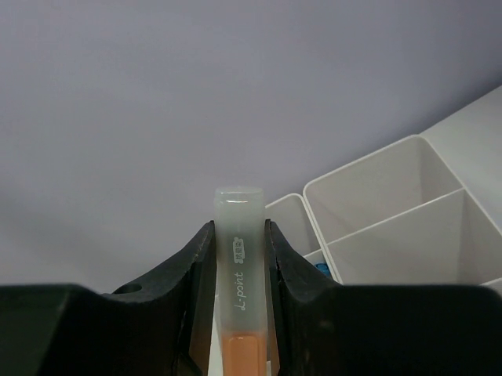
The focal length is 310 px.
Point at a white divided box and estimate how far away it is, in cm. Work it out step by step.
Pixel: (396, 218)
Edges: (330, 270), (478, 204)
Span in pixels = √((478 − 330)² + (270 − 204)²) = 162 px
Actual span ≈ 9.6 cm
Depth = focal length × actual span ÷ span in pixels = 310 × 9.6 ÷ 162 = 18.4 cm
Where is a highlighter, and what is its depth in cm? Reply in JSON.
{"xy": [239, 205], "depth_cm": 15.1}
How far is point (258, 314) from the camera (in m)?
0.157
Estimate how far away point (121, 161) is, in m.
0.418
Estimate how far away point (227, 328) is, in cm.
15.5
